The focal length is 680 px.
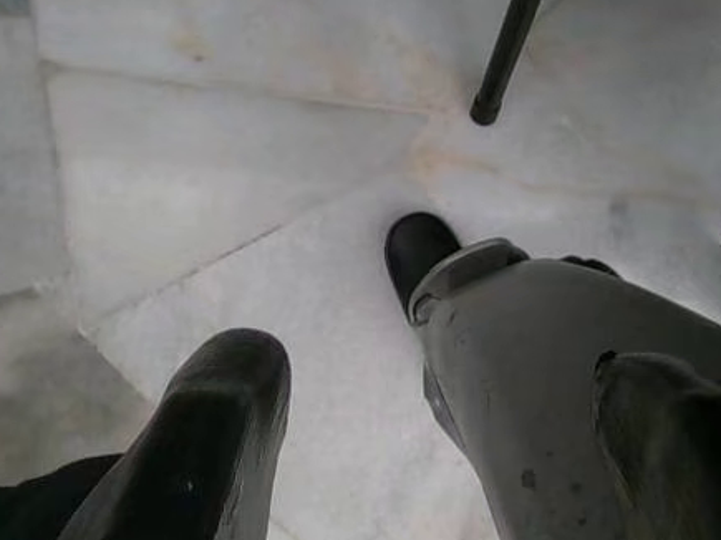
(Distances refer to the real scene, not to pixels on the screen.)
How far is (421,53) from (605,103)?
0.563ft

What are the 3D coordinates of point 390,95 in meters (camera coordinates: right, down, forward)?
(0.028, -0.157, 0.614)

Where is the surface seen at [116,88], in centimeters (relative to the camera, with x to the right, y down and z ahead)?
(-21.9, -16.3, 62.4)

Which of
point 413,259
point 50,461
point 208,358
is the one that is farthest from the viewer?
point 50,461

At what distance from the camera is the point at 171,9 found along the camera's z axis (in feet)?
2.017

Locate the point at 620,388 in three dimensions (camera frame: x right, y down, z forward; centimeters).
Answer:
(3.7, 1.7, 9.5)

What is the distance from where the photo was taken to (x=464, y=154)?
617 millimetres

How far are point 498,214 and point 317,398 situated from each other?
242mm

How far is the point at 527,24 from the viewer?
1.630 ft

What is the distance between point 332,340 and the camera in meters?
0.637

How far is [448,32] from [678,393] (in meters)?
0.573

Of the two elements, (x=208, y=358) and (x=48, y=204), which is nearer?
(x=208, y=358)

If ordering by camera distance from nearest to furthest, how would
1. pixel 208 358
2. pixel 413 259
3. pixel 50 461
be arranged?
pixel 208 358 → pixel 413 259 → pixel 50 461

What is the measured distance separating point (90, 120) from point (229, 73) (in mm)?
135

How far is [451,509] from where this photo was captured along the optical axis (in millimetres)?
646

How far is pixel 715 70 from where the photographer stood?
602 millimetres

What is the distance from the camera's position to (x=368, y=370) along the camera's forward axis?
63.8 cm

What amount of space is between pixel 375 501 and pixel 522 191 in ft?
1.073

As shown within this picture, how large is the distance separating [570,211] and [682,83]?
14.9 centimetres

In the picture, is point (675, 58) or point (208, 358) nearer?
point (208, 358)

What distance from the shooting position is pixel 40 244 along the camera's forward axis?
642 millimetres

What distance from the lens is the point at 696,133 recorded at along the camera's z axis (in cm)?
60.9

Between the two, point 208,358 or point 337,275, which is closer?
point 208,358
